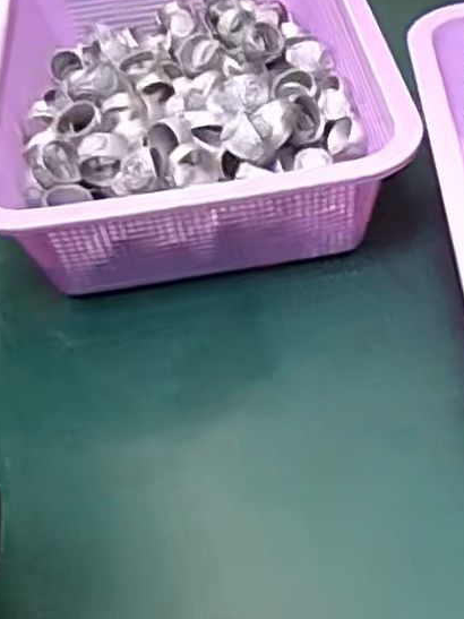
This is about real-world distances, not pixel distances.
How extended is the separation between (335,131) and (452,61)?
91 millimetres

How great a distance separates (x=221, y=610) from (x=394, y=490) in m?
0.088

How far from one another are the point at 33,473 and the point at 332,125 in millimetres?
238

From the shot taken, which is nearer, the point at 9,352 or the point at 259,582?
the point at 259,582

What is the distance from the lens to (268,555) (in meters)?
0.354

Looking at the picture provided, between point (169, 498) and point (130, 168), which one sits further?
point (130, 168)

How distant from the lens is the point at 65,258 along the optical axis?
43.4 centimetres

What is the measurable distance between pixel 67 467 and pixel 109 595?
0.233 ft

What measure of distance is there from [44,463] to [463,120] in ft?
1.030

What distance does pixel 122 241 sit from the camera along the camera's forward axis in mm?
426

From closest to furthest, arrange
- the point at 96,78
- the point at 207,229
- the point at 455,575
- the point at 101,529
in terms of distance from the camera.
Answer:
the point at 455,575
the point at 101,529
the point at 207,229
the point at 96,78

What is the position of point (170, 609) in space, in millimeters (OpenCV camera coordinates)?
(-24, 118, 343)

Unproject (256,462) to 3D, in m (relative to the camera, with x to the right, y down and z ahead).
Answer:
(0.011, 0.069, 0.387)

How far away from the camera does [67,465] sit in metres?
0.400

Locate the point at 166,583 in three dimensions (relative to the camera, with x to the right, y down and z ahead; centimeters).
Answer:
(-2.6, 11.0, 35.0)

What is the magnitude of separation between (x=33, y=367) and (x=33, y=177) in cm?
9.7

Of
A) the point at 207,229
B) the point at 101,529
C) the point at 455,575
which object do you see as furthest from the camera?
the point at 207,229

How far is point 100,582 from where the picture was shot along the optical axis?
35.2 centimetres

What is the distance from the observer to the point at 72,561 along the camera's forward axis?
36.2 cm

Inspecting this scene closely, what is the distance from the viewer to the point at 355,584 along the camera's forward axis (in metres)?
0.340

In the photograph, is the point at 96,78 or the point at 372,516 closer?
the point at 372,516

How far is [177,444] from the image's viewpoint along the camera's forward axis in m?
0.400

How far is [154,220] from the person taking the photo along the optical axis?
0.404 meters
